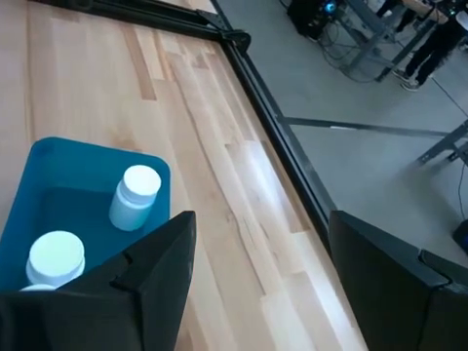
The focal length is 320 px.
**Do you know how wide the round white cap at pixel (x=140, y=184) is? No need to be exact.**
Probably around 0.03 m.

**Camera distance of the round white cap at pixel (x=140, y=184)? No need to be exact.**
Somewhere near 0.30 m.

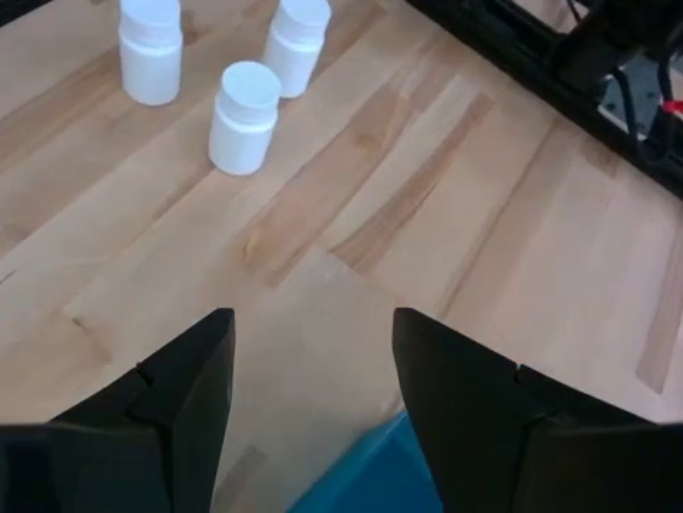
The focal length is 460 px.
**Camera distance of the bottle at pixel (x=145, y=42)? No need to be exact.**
Somewhere near 0.29 m.

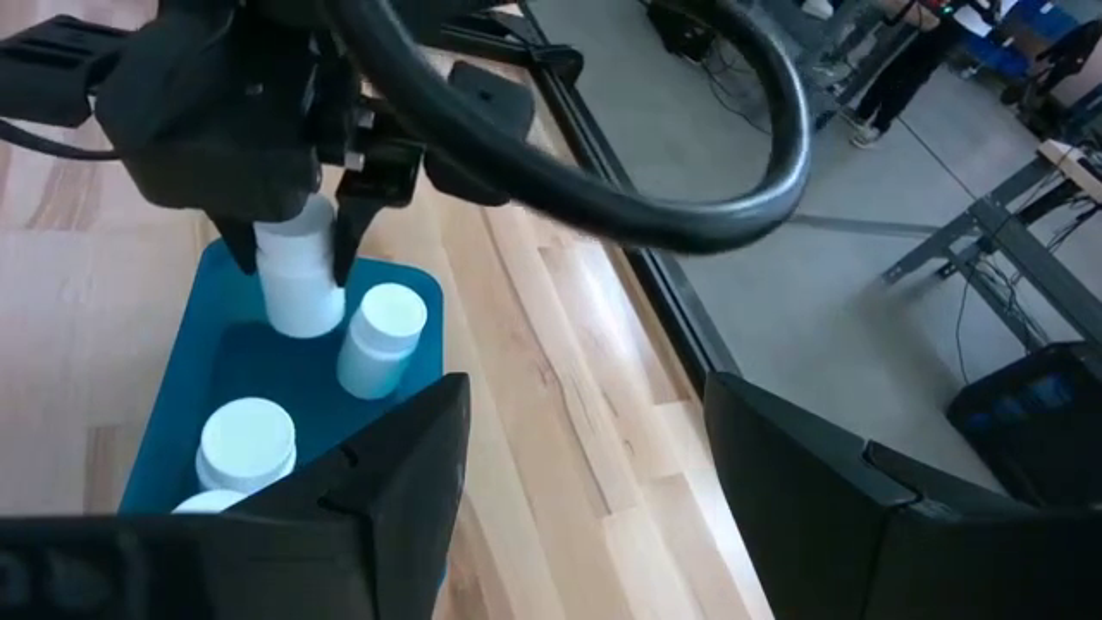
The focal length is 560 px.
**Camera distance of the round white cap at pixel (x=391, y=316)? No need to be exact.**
Somewhere near 0.30 m.

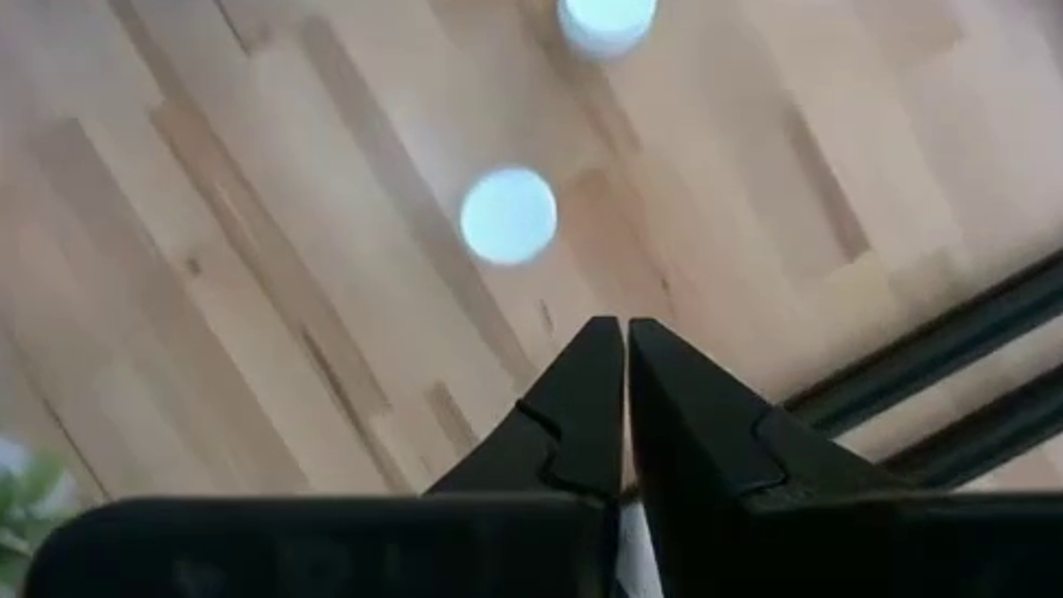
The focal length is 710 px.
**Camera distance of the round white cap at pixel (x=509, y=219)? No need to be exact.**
Somewhere near 0.28 m.

